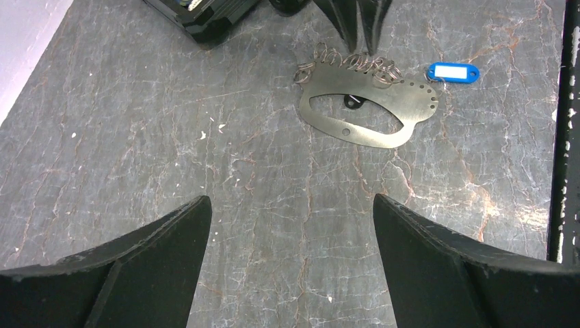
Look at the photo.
Operator: What distance separates pixel (360, 225) from pixel (25, 249)? (in centimetres)
Robot: approx. 40.8 cm
Operator: Estimate how far from the lens pixel (360, 225) is. (in centimetres)
Robot: approx. 28.0 cm
Operator: Based on this photo, what's the distance between pixel (416, 78) and pixel (145, 168)? (in centimetres)
Robot: approx. 32.9 cm
Operator: Relative to pixel (416, 78), how far back does pixel (25, 249) sit? (in centimetres)
Robot: approx. 5.2 cm
Operator: Find the distance between pixel (145, 168) and the camera. (in centimetres)
Robot: approx. 35.9 cm
Operator: Find the distance between pixel (400, 141) and the camera. (in centimetres)
Robot: approx. 29.4 cm
Operator: How far is pixel (39, 138) from me, looking through this camera? (in centimetres)
Robot: approx. 42.0 cm
Operator: In this picture, how far from the camera is pixel (210, 76)? (in centimetres)
Robot: approx. 37.9 cm
